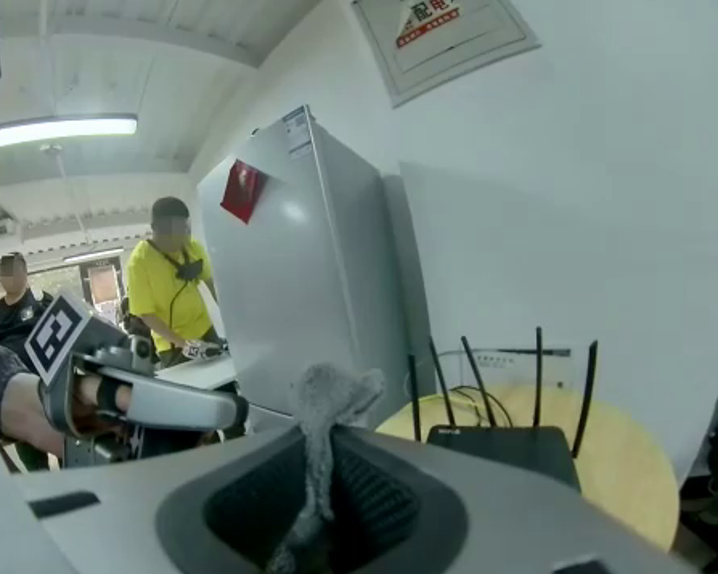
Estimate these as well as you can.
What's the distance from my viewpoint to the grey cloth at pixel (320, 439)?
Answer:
Around 0.092 m.
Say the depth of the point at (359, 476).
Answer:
Around 0.073 m.
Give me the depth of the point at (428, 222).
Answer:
Around 0.740 m.
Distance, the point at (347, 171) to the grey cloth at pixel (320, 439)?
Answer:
Around 0.723 m.
